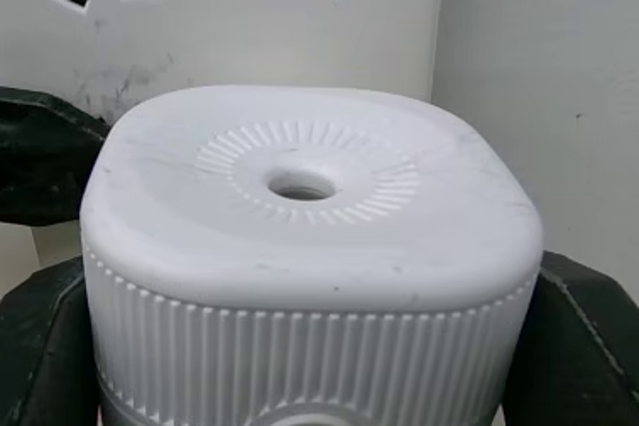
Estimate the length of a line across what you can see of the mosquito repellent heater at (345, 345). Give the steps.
Actual size ~ 4.9 cm
Opposite edges: (95, 345), (514, 345)
Size in the image = 514 - 95 = 419 px
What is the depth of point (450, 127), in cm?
10.2
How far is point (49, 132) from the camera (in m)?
0.113
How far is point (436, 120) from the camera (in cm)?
10.3
